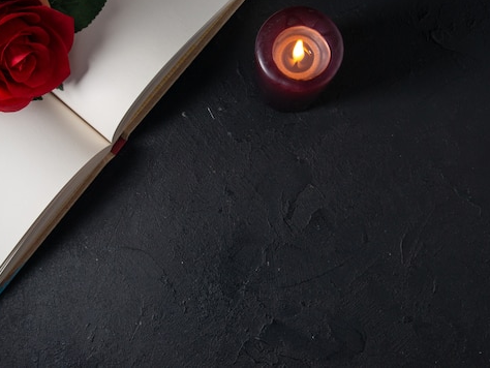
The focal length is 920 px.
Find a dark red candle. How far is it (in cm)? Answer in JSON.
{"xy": [297, 57], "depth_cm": 64.1}
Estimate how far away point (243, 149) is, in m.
0.702
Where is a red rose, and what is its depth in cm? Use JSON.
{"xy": [7, 46], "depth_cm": 57.8}
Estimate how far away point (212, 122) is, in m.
0.703
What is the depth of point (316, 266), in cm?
69.4
